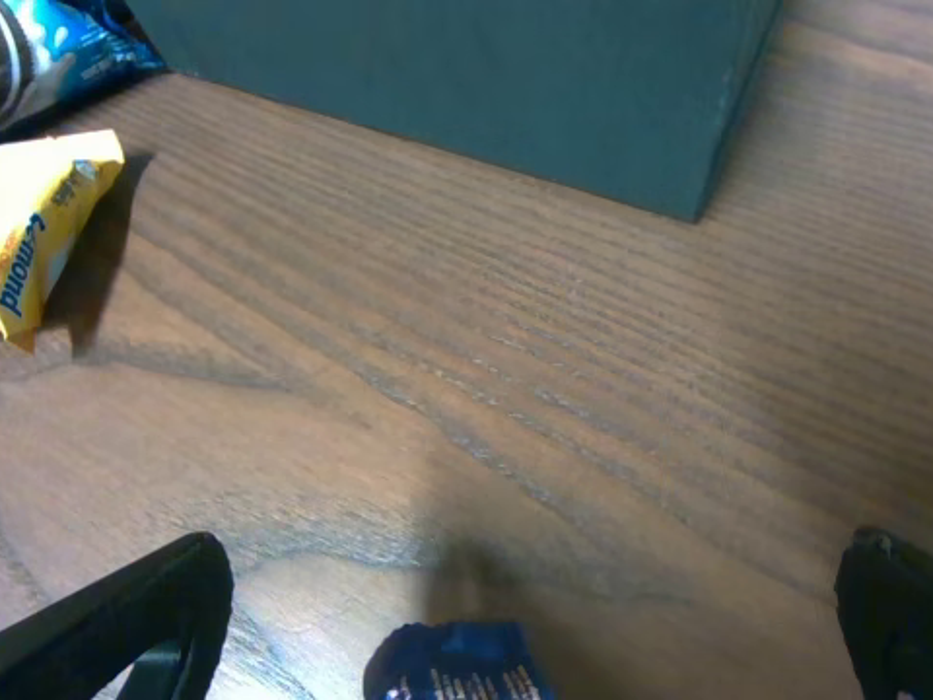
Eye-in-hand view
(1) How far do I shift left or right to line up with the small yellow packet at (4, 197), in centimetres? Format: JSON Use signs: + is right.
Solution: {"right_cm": -14.8}
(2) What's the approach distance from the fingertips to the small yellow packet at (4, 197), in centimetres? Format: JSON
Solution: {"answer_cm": 10.5}
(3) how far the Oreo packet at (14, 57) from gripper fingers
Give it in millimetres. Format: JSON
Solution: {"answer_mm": 235}
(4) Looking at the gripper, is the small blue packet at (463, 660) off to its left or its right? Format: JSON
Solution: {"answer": "left"}
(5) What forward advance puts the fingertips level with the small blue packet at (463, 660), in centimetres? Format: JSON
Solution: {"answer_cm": 1.2}
